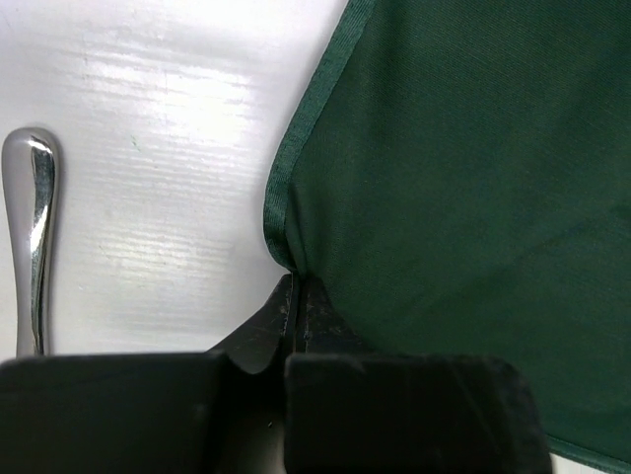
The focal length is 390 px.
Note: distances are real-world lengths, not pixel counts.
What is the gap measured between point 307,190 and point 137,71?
68 mm

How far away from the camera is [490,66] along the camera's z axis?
0.13m

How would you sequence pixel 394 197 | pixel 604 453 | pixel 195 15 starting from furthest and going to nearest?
pixel 604 453 → pixel 394 197 → pixel 195 15

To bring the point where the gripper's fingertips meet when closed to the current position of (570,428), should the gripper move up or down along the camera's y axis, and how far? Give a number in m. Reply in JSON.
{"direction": "down", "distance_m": 0.073}

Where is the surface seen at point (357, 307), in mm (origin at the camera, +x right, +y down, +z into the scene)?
(16, 27, 159)

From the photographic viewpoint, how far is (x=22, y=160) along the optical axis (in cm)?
12.9

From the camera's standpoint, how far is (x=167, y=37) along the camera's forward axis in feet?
0.40

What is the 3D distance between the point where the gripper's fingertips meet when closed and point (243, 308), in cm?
2.7

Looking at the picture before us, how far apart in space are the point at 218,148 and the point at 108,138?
37 mm

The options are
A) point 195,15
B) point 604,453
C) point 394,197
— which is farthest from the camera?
point 604,453

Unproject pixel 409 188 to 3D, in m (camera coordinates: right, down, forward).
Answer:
(0.034, -0.020, 0.144)

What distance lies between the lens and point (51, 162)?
13.0cm

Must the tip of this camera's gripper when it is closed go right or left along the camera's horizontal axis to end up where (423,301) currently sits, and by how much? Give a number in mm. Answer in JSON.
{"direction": "right", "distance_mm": 49}

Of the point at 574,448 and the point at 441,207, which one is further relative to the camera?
the point at 574,448

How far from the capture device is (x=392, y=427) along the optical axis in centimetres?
3.0

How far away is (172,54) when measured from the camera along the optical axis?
0.12 m

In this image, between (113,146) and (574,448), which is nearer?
(113,146)

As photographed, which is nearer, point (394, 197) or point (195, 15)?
point (195, 15)

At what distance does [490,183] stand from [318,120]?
6.8 cm

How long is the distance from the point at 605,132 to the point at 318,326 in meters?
0.13

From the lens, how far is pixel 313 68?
12.8 cm

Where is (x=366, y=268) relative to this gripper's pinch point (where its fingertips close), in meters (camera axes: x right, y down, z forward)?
(0.025, -0.006, 0.004)

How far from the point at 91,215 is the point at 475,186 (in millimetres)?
142

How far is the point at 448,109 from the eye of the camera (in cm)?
13.6

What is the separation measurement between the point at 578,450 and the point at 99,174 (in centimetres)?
24.4

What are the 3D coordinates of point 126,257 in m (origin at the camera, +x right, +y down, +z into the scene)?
(-0.072, 0.006, 0.145)

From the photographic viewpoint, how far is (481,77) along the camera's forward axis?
13.2 cm
